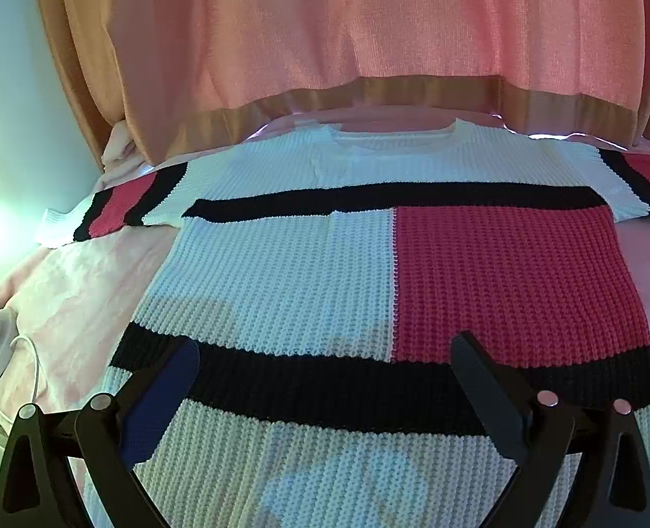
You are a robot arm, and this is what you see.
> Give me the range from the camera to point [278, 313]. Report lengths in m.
0.23 meters.
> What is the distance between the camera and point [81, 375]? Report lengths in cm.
21 centimeters.
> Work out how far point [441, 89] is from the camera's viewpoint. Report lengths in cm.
41 centimeters.
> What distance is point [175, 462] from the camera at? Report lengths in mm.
152 millimeters.
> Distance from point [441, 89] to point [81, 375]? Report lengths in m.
0.60 meters.
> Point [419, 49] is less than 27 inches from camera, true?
Yes.
